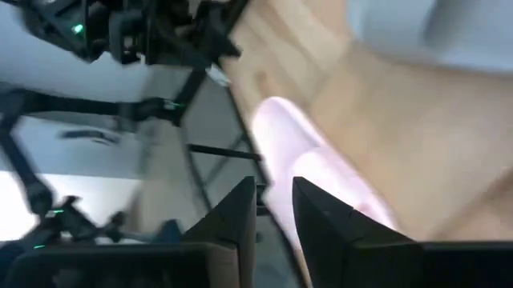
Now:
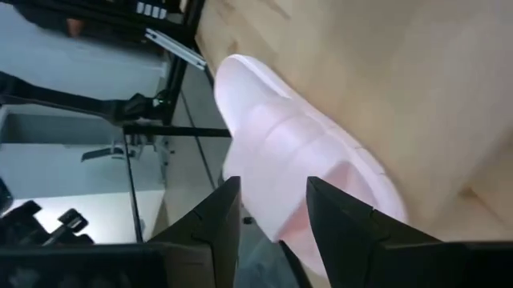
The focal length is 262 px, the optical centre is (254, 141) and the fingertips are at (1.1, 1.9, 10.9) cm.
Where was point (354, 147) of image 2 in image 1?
[371, 192]
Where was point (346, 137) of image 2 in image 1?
[366, 183]
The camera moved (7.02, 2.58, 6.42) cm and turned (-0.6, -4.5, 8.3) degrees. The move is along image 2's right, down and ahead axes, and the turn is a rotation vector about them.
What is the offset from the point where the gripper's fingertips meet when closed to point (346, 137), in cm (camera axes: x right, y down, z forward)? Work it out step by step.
Match in image 1: (366, 183)
Lens distortion: small
Without the rotation = (366, 183) rotated by (0.6, 4.5, -8.3) degrees = (396, 163)
Shift in x = 396 − 346 = 50 px
Pixels from centre = 396 − 254 = 142 px
Depth = (focal length × move right − pixels from centre × move ahead) / shift = (262 × 7.02 − 142 × 6.42) / 50 = (1839.24 − 911.64) / 50 = 927.6 / 50 = 18.6 cm
Right of the camera = (x − centre x) × depth / focal length = (346 − 254) × 18.6 / 262 = 6.5 cm
Down from the camera = (y − centre y) × depth / focal length = (137 − 141) × 18.6 / 262 = -0.3 cm
Offset = (right, down, depth) − fingertips = (6.5, -0.3, 18.6) − (1.1, 1.9, 10.9) = (5.4, -2.2, 7.7) cm
If I closed now, would that point be between the fingertips? no
